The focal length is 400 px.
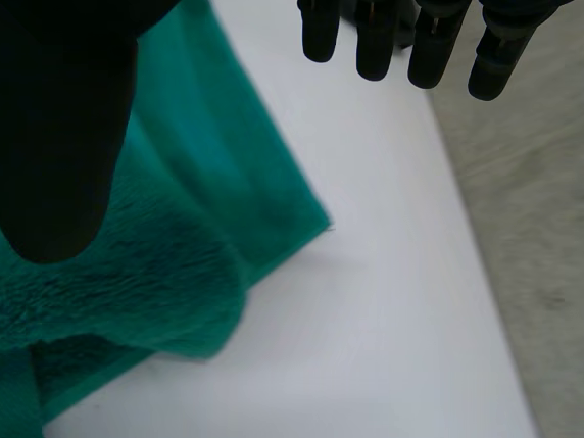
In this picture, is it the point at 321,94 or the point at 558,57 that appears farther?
the point at 558,57

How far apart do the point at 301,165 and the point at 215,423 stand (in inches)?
8.11

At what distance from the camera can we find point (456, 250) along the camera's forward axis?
521 mm

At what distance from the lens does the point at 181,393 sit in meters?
0.199

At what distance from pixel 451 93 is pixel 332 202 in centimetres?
43.0

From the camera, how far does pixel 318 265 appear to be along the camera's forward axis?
12.06 inches

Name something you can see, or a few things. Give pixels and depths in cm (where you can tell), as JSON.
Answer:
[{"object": "white table", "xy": [385, 347], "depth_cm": 32.8}, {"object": "teal towel", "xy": [181, 244]}]

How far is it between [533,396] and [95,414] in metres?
0.528

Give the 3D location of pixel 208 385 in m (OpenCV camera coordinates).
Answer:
(-0.044, 0.087, 0.211)

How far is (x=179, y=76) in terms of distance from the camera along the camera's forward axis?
0.911ft

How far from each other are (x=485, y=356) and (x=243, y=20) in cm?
44.7

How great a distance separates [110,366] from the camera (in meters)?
0.181

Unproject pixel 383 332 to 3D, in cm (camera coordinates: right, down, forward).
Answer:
(7.6, 9.5, 33.4)

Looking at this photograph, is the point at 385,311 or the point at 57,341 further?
the point at 385,311

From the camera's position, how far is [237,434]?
211mm

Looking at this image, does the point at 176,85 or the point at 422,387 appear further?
the point at 422,387

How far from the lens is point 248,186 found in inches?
11.12

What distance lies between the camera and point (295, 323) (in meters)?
0.269
